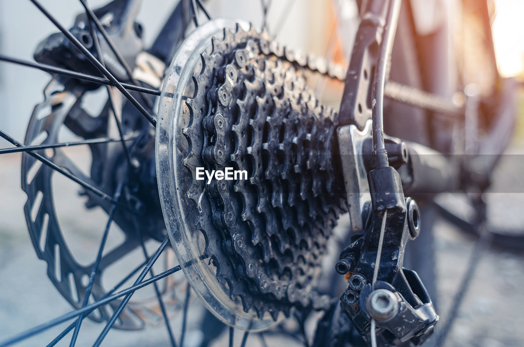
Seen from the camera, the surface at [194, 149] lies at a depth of 16.8 centimeters.
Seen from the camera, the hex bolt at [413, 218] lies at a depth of 17.6 centimeters.
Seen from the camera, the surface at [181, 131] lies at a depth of 16.5 centimeters.
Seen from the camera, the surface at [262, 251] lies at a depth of 18.9 centimeters.
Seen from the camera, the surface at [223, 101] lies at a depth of 17.2 centimeters.
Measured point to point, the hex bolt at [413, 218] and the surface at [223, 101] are 8.6 centimeters apart.
